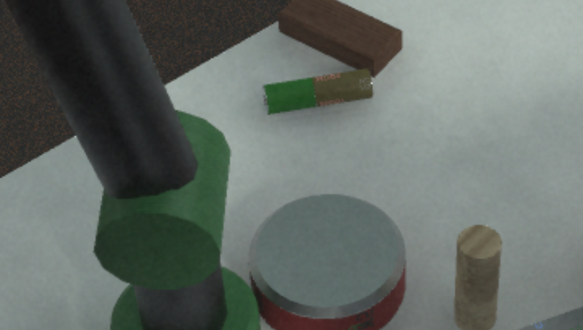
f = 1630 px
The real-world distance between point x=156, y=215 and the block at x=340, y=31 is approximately 302 mm.
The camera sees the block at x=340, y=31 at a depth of 1013 mm.
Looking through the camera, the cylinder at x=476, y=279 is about 842 mm away.
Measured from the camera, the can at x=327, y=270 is 870 mm away.
